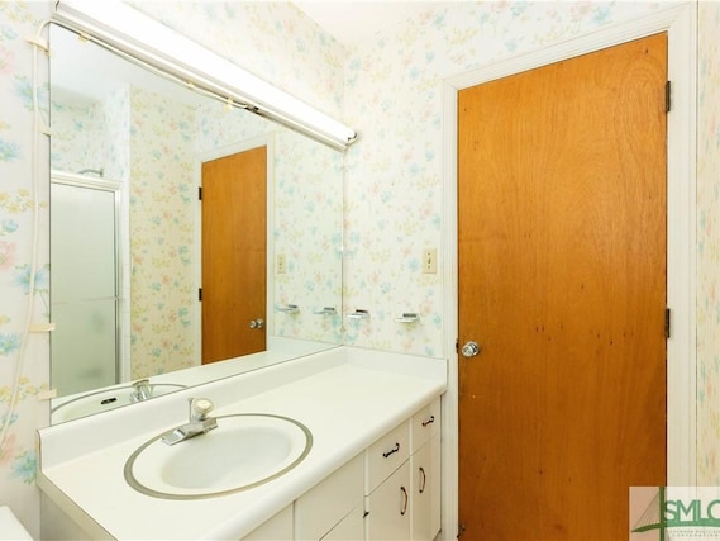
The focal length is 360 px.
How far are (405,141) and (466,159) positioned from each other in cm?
31

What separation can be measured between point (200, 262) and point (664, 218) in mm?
1603

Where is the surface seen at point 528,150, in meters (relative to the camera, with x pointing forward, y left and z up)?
(1.44, -0.66, 0.48)

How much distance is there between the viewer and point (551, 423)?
1399 millimetres

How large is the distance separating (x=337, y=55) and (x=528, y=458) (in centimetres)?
208

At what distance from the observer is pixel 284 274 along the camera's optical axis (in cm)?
167

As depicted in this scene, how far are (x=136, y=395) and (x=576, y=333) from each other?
151 centimetres

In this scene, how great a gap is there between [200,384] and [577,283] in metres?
1.41

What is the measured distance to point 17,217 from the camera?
867 millimetres

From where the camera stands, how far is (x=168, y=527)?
2.23ft

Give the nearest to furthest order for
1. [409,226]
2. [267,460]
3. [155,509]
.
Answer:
[155,509], [267,460], [409,226]

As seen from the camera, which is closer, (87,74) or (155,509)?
(155,509)

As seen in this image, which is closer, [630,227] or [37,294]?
[37,294]

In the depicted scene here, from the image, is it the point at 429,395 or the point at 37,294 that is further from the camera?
the point at 429,395

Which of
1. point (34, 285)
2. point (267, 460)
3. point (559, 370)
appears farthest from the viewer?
point (559, 370)

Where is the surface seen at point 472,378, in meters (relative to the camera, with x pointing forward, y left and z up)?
(1.56, -0.48, -0.46)

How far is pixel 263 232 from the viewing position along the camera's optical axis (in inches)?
62.6

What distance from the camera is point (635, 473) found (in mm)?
1265

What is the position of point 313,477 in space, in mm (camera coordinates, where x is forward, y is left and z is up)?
(872, 114, -496)

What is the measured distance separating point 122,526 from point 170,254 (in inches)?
31.5

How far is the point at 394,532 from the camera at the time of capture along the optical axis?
1255 millimetres

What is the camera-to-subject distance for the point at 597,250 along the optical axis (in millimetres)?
1322

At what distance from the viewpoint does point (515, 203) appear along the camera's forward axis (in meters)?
1.47
